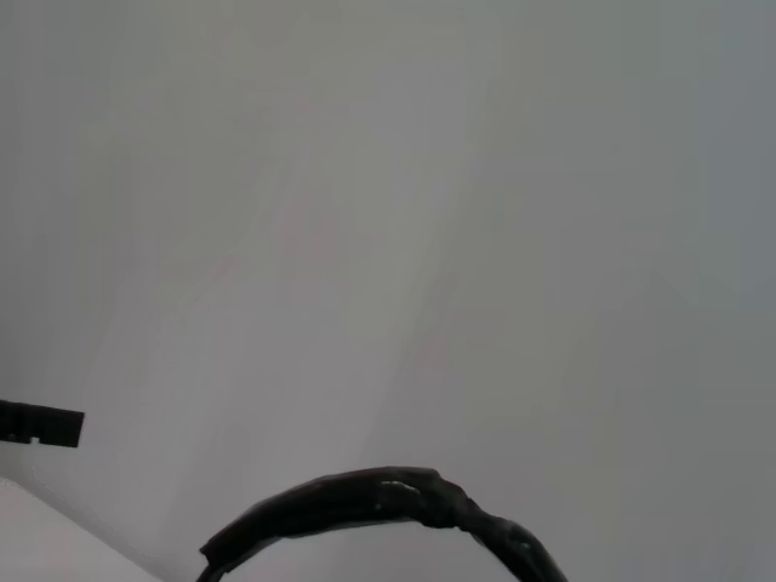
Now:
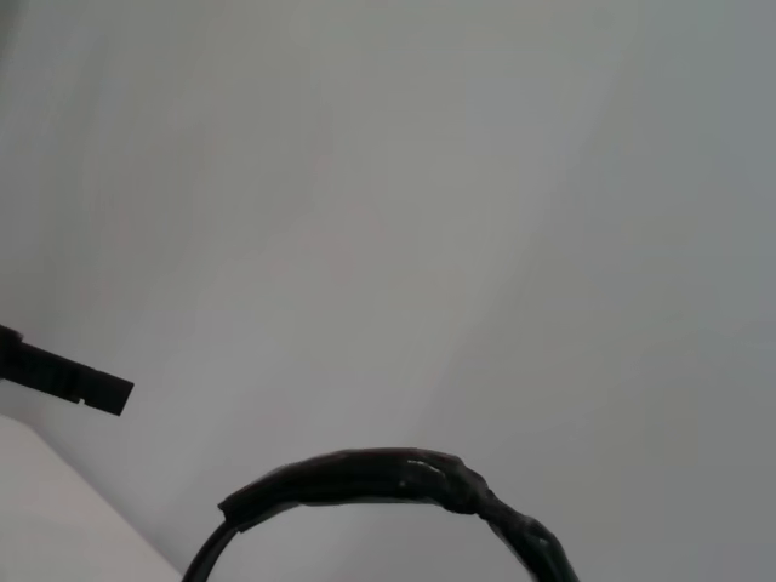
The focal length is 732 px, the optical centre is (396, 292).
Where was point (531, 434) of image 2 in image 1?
[502, 401]
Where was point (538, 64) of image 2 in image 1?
[446, 38]
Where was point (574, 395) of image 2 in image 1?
[536, 356]
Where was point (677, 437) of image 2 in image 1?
[639, 377]
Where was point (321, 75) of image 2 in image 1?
[238, 84]
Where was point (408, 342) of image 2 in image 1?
[369, 333]
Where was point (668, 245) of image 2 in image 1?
[599, 194]
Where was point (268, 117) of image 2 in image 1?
[193, 134]
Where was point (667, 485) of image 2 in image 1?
[638, 426]
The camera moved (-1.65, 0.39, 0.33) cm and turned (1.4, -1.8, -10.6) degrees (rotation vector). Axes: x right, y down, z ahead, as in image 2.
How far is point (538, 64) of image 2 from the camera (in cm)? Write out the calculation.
Same point in image 1: (446, 38)
Lens distortion: small
Corrected for the turn = (446, 38) rotated by (-1.4, 1.8, 10.6) degrees = (513, 72)
Disparity in x = 513 - 538 = -25 px
Pixels from centre = 513 - 396 = 117 px
Depth = (focal length * move right - pixels from centre * move ahead) / disparity = (732 * (-1.65) - 117 * 0.33) / (-25) = (-1207.8 - 38.61) / (-25) = -1246.41 / (-25) = 49.9 cm
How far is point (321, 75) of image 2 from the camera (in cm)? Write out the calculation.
Same point in image 1: (238, 84)
Lens distortion: small
Corrected for the turn = (238, 84) rotated by (-1.4, 1.8, 10.6) degrees = (301, 81)
Disparity in x = 301 - 321 = -20 px
Pixels from centre = 301 - 396 = -95 px
Depth = (focal length * move right - pixels from centre * move ahead) / disparity = (732 * (-1.65) - (-95) * 0.33) / (-20) = (-1207.8 - (-31.35)) / (-20) = -1176.45 / (-20) = 58.8 cm
